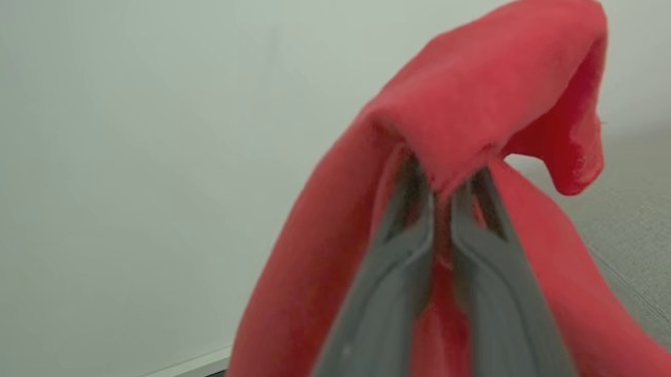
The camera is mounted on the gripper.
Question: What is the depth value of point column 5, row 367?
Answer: Somewhere near 59.6 centimeters.

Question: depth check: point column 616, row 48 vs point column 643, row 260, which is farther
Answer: The farther one is point column 616, row 48.

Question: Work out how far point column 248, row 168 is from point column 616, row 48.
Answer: Around 55.8 centimeters.

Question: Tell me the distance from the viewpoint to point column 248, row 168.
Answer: Somewhere near 58.3 centimeters.

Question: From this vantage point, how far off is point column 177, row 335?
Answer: Its depth is about 66.6 centimeters.

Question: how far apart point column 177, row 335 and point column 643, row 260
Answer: About 54.5 centimeters apart.

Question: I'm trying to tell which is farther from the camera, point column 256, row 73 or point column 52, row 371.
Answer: I think point column 52, row 371.

